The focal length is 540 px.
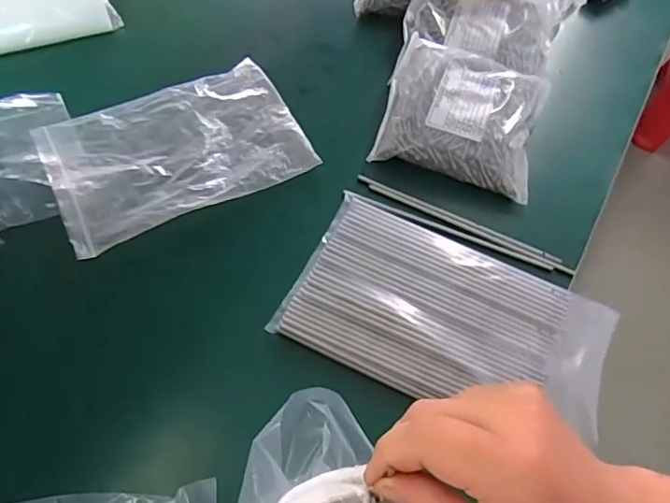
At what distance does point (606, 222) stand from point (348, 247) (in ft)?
5.07

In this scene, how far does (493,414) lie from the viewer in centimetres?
21.5

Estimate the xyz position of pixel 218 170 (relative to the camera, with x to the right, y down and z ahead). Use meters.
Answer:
(-0.137, -0.095, 0.634)

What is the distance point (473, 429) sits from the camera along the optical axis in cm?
21.1

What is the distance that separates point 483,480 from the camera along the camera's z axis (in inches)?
7.97

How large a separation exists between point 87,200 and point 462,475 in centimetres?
52.2

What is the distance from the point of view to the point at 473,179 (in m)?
0.63

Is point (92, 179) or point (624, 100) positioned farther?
point (624, 100)

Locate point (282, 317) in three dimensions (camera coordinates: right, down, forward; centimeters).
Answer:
(-5.4, 6.8, 55.4)

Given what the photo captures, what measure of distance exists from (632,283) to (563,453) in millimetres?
1882

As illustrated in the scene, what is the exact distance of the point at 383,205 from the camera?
2.053 feet

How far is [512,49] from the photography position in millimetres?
692

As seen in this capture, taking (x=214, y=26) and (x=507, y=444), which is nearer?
(x=507, y=444)

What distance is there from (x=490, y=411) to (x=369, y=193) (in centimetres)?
43.8

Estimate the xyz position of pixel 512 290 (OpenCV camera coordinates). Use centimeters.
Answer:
(18.8, 4.1, 57.0)

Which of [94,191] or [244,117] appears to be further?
[244,117]

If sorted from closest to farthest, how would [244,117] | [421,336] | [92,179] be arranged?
[421,336] < [92,179] < [244,117]

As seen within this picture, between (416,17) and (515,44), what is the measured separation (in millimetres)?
133

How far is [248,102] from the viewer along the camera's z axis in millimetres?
689

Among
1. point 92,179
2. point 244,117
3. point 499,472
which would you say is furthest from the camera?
point 244,117

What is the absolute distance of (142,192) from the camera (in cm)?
61.8

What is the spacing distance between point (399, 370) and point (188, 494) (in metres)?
0.22

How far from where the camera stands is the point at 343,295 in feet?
1.85
